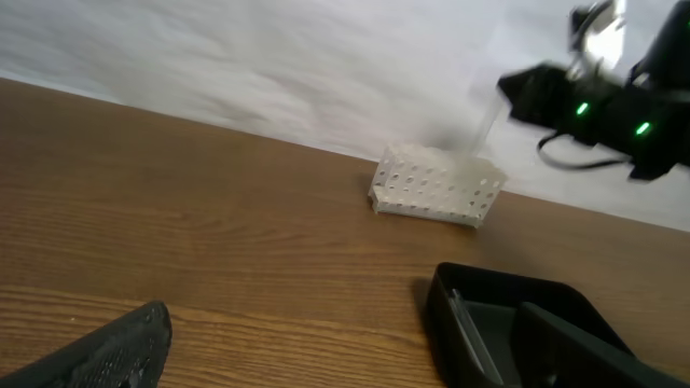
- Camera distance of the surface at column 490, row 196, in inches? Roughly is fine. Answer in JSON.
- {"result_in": 20}
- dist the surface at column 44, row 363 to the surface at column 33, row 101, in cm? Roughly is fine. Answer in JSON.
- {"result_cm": 62}
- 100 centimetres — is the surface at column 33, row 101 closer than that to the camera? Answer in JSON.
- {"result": true}
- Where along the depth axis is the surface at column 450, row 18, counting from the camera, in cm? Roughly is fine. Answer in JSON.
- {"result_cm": 55}
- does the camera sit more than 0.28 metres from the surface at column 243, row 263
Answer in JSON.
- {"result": true}
